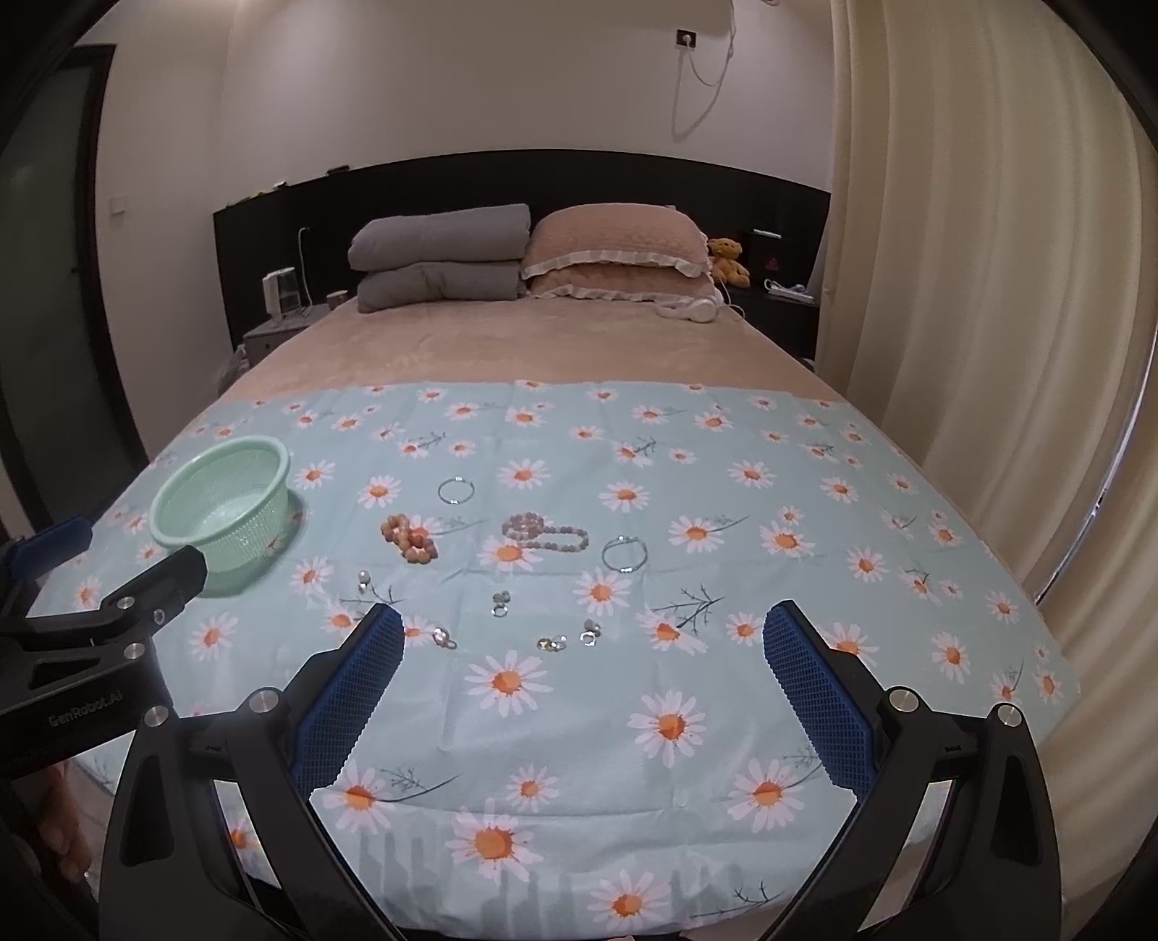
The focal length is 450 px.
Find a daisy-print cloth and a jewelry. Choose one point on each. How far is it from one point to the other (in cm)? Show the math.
Daisy-print cloth: pixel (641, 782), depth ≈ 26.5 cm
Jewelry: pixel (525, 527), depth ≈ 48.4 cm
Offset across the image ≈ 19.6 cm
Depth offset = 48.4 - 26.5 = 21.9 cm
Straight-line distance = sqrt(offset across the image^2 + depth offset^2) = sqrt(19.6^2 + 21.9^2) = 29.4 cm
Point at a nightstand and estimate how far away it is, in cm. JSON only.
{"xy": [271, 334], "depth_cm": 147.1}
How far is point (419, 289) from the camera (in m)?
1.38
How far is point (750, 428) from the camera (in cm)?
69.1
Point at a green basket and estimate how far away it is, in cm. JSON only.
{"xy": [226, 504], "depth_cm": 47.7}
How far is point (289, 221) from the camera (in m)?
1.51
